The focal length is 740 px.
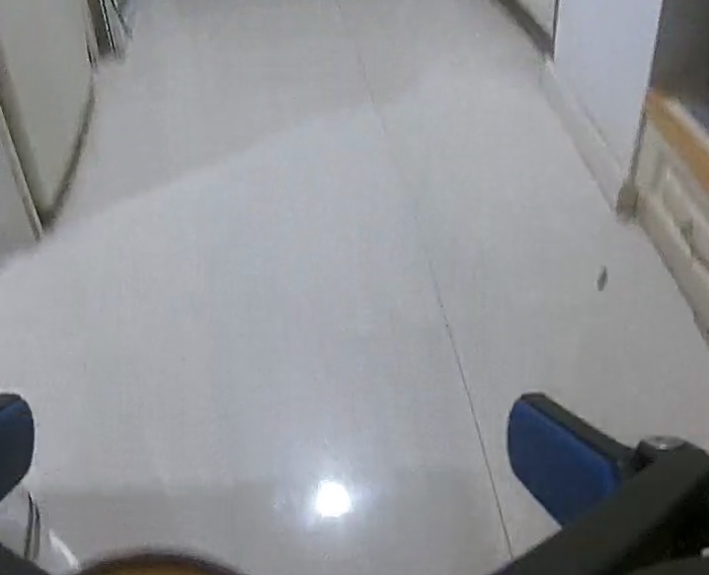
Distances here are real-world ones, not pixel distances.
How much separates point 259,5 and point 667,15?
1314 mm

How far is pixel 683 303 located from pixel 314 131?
810mm

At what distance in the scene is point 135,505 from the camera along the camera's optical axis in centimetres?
89.9

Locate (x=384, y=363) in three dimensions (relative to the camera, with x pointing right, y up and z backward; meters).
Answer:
(0.044, -0.110, -1.066)

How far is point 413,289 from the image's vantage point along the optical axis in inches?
46.23

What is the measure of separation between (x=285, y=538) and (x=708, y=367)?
26.19 inches

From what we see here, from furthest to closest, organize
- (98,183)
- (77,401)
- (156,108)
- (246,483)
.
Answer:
(156,108) → (98,183) → (77,401) → (246,483)

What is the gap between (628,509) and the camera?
0.079 m

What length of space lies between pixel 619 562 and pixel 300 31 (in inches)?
76.12

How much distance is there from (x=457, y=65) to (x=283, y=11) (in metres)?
0.567

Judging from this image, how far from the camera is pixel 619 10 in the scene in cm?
115.2

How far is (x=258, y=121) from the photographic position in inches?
60.71

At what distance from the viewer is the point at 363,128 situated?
1501 millimetres

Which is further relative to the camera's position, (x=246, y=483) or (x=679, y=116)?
(x=679, y=116)

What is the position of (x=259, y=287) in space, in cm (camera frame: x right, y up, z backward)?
(-15.3, 0.0, -118.0)

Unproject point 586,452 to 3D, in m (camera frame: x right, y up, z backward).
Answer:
(0.036, -0.026, -0.109)

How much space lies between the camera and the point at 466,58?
172.4 cm

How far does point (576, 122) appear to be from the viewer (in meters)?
1.421

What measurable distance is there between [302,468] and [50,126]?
0.825m

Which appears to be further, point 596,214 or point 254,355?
point 596,214

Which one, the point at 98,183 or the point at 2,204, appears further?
the point at 98,183

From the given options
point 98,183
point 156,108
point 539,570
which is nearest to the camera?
point 539,570

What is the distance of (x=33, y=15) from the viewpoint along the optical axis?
118.5cm
